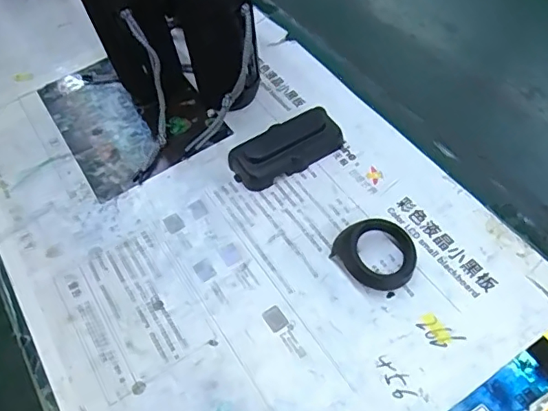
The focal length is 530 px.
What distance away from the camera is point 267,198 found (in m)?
0.488

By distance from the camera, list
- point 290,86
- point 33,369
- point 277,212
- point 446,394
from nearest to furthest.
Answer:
point 446,394
point 33,369
point 277,212
point 290,86

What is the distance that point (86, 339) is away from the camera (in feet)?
1.405

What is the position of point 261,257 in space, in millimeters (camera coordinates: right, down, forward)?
(-10, 44, 454)

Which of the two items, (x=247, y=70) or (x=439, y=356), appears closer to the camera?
(x=439, y=356)

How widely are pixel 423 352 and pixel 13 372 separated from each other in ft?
3.802

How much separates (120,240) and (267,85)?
0.226m

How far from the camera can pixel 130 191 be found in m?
0.512

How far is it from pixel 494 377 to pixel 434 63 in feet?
1.166

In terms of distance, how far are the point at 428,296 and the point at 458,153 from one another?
155 millimetres

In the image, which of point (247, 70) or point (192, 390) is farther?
point (247, 70)

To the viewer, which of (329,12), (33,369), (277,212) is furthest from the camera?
(329,12)

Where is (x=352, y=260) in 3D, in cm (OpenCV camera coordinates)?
(6.2, 4.3, 41.7)

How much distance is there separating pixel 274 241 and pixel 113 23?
0.273 metres

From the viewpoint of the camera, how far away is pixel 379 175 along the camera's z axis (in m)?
0.487

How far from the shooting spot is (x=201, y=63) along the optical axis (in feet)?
1.753

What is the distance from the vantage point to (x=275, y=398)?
382mm

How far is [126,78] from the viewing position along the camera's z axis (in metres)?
0.606

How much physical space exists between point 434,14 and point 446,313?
834 mm

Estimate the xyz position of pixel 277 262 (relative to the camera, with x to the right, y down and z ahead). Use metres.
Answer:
(0.003, 0.048, 0.449)

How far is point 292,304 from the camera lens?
424mm

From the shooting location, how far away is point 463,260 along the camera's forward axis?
0.425 meters

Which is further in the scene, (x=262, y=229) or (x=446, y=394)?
(x=262, y=229)
